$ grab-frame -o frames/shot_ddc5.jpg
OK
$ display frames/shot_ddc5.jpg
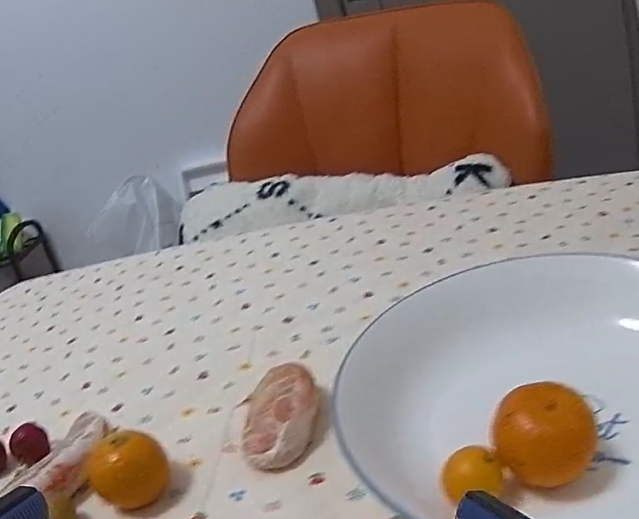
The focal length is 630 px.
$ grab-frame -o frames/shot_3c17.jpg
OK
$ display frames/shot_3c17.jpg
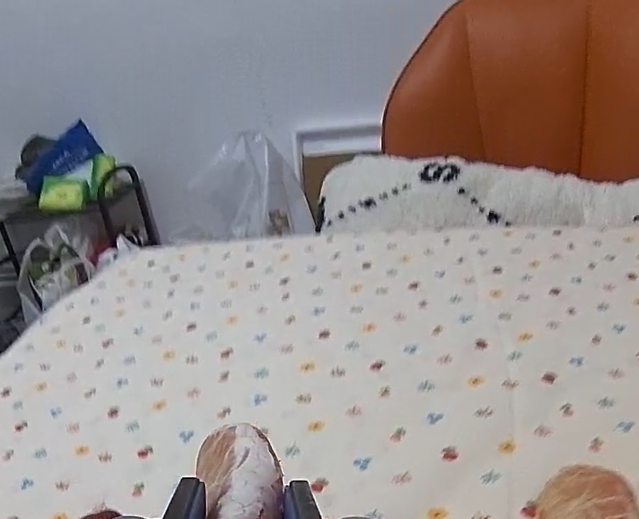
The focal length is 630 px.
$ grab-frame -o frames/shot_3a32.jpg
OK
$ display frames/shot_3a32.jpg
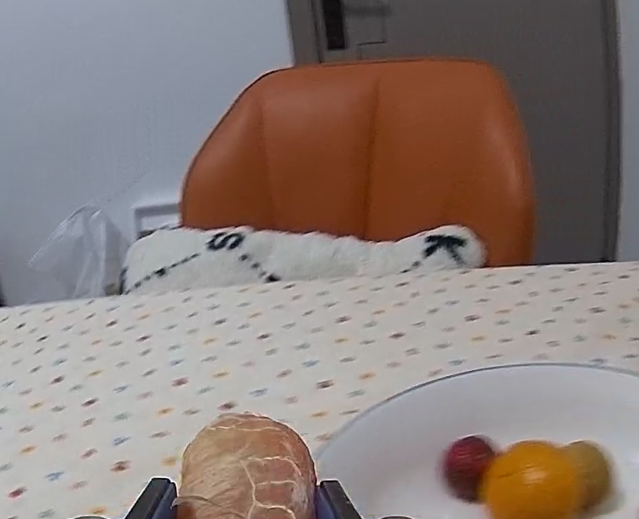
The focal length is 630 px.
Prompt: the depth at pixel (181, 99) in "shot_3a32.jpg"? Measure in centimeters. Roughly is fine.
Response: 164 cm

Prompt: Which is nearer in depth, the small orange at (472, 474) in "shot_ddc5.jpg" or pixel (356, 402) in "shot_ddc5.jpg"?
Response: the small orange at (472, 474) in "shot_ddc5.jpg"

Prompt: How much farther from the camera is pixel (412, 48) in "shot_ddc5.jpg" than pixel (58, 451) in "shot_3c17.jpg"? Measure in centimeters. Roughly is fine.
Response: 54 cm

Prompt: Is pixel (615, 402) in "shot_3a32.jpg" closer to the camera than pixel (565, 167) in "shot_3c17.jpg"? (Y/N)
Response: Y

